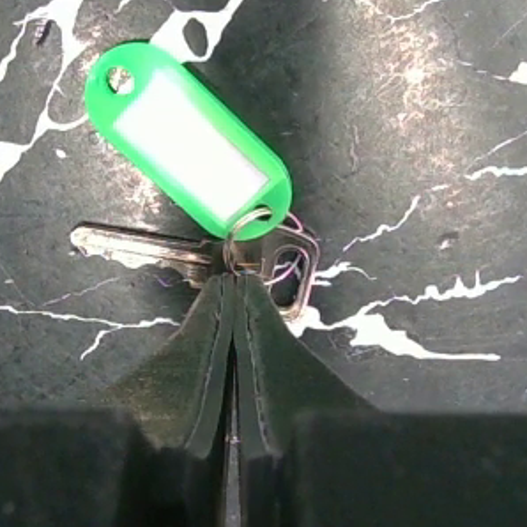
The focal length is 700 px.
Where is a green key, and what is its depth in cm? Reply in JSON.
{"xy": [147, 105], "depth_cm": 13.6}
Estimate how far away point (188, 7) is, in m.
0.134
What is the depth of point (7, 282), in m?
0.157
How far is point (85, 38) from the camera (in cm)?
13.7
